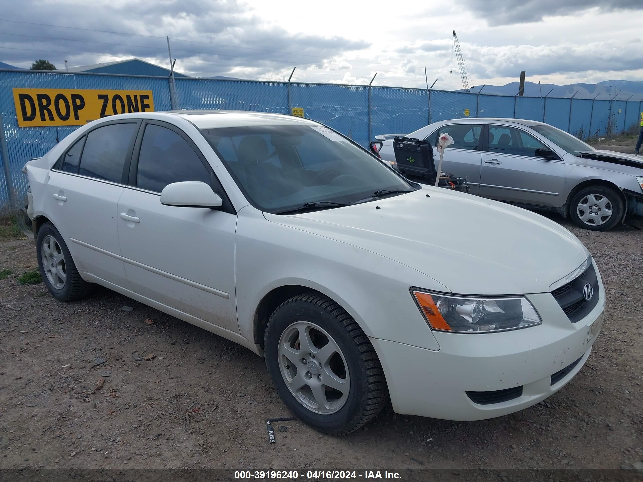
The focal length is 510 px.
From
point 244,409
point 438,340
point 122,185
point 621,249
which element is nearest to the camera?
point 438,340

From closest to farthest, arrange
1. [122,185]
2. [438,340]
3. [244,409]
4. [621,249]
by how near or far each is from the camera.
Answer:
[438,340]
[244,409]
[122,185]
[621,249]

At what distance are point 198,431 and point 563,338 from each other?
193cm

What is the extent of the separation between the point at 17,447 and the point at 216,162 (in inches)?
73.8

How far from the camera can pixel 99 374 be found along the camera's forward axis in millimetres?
3387

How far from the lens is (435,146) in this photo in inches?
338

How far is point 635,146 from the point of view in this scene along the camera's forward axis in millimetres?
21312

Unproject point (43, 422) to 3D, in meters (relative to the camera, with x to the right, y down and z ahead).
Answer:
(-1.56, 1.02, 2.85)

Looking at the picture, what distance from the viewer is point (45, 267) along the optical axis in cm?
470

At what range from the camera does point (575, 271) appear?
2.68 meters

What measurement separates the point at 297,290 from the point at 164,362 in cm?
140

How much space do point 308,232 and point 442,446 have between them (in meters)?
1.30

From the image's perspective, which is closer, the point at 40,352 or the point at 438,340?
the point at 438,340

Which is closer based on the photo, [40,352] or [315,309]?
[315,309]

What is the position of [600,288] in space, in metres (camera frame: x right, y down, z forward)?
(1.60, 0.27, 2.93)

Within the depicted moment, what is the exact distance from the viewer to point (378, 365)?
2395mm

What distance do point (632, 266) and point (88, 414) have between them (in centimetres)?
541

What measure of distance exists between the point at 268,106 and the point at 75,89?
4.08 meters

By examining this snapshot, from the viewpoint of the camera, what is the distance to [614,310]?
14.1ft

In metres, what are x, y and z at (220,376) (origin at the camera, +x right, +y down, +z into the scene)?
(-0.66, 0.89, 3.34)

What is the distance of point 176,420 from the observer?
113 inches

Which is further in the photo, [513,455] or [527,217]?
[527,217]

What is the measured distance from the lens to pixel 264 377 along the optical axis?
3303 millimetres
